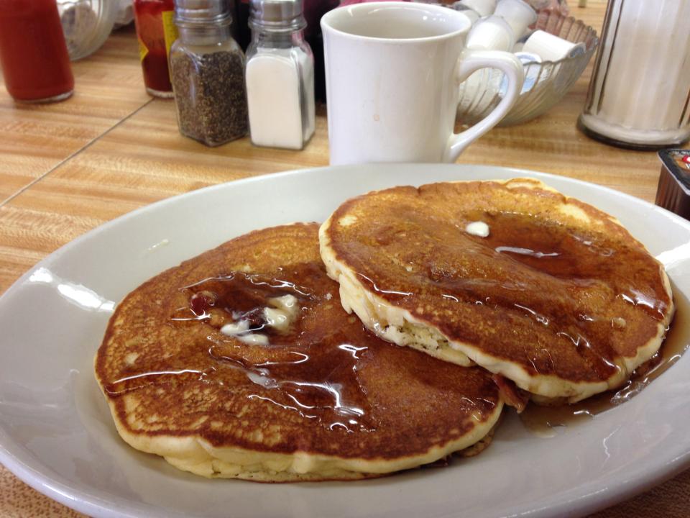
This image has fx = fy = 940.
**Question:** Find the distance between the melting butter pat at (244, 333) and the camera.
**Answer:** around 35.2 cm

**Question:** Tell me the distance from the viewpoint to the mug handle.
**Answer:** around 45.1 cm

**Question:** How far away does the golden brown pancake at (277, 373) sit from the point where this was shot?
**Answer:** around 33.5 cm

